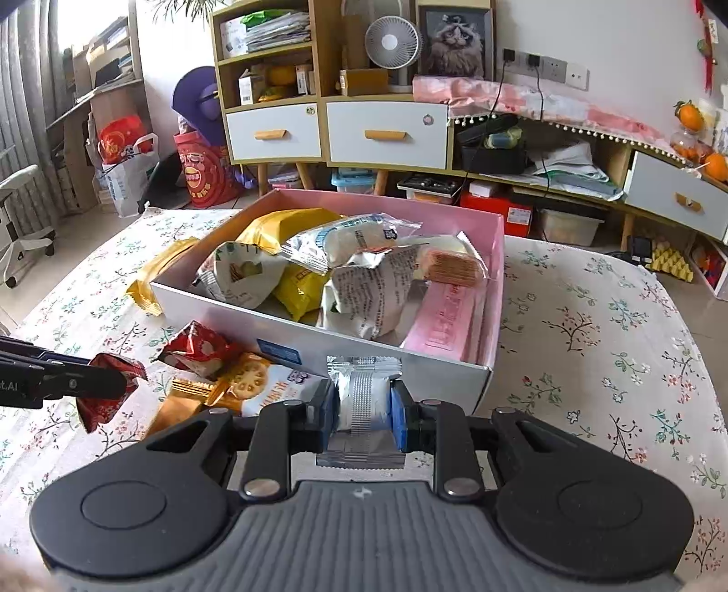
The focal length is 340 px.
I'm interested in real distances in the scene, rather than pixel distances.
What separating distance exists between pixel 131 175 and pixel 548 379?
67.94 inches

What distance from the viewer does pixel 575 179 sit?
29.71 inches

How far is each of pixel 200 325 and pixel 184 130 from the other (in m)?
1.350

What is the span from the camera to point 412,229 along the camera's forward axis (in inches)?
11.49

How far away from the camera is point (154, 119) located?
1.335 metres

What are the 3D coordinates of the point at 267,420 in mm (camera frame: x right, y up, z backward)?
(-24, -29, -83)

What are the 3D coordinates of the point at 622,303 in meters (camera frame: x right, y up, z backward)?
(0.250, 0.007, -0.254)

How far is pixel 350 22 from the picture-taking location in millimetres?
764

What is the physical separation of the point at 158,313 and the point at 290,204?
0.188 metres

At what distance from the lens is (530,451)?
0.065 metres

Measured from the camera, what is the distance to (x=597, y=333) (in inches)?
8.96

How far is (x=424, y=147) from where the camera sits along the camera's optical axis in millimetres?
871

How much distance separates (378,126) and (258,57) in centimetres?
49.1

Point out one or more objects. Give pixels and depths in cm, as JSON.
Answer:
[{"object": "small silver packet", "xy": [362, 401], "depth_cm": 12.4}, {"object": "pink-lined box", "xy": [425, 373], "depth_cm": 17.0}, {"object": "fan", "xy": [391, 43], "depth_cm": 78.1}, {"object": "gold bar", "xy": [175, 405], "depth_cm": 18.6}]

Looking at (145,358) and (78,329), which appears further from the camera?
(78,329)

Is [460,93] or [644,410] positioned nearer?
[644,410]

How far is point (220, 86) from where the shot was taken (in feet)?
2.955

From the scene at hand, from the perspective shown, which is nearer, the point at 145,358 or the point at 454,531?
the point at 454,531
